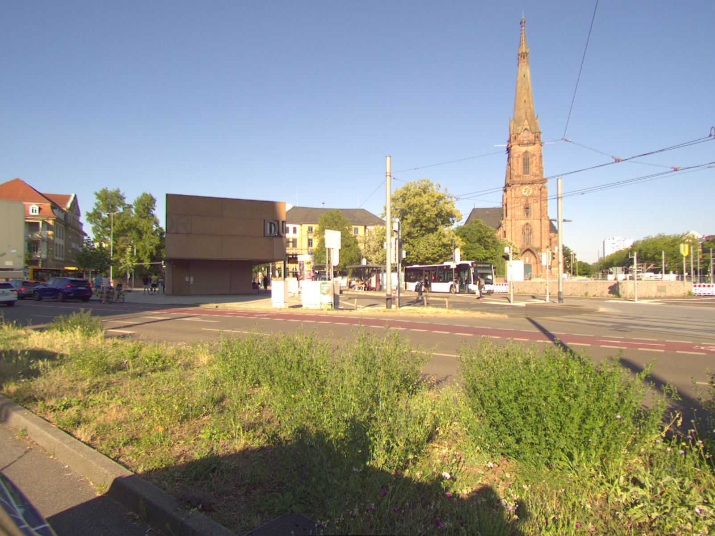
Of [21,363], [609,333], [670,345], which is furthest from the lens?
[609,333]

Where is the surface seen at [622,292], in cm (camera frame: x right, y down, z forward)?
(2132, 189, 3596)

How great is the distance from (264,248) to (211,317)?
61.4 feet

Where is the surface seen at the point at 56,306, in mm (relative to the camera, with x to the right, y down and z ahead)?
(-18075, 2224, 26783)

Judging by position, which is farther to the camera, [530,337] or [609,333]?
[609,333]

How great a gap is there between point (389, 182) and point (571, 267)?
37.4m

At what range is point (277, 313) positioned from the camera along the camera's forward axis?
19.2m

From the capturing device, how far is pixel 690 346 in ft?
32.4

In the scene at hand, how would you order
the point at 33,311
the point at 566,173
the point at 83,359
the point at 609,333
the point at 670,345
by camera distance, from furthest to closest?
the point at 33,311, the point at 566,173, the point at 609,333, the point at 670,345, the point at 83,359

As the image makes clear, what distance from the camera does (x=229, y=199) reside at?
115ft

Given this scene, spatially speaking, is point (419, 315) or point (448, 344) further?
point (419, 315)

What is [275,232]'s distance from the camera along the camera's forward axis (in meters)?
36.3

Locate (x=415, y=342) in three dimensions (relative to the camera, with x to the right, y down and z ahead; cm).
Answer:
(136, 170, 1045)

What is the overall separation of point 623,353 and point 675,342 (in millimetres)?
2752

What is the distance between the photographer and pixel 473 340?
1091 cm

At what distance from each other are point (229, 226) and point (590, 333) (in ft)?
93.1

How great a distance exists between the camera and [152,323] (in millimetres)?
15803

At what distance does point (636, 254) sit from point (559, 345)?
88.8 ft

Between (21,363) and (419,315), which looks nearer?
(21,363)

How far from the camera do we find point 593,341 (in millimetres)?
10619

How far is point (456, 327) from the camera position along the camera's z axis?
45.3 ft

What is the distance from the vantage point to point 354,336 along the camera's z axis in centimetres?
1167

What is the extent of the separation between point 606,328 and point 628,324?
1.25m
